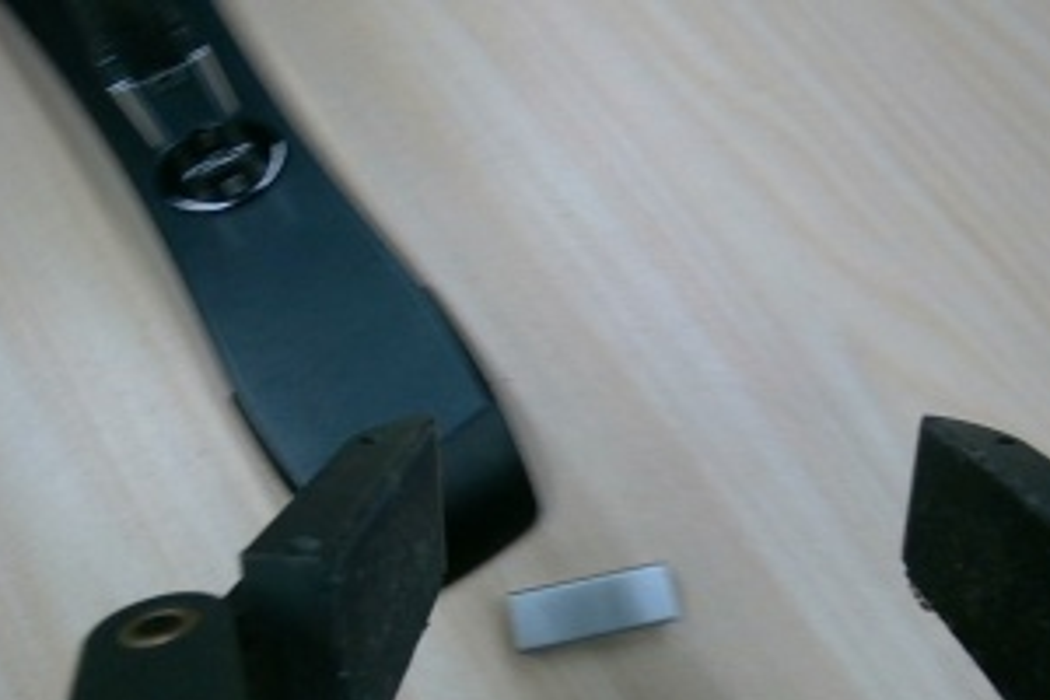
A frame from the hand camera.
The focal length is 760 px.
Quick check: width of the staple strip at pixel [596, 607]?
about 1.1 centimetres

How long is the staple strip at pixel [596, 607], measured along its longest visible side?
about 3.6 centimetres

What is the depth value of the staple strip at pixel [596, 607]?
about 16.0 centimetres

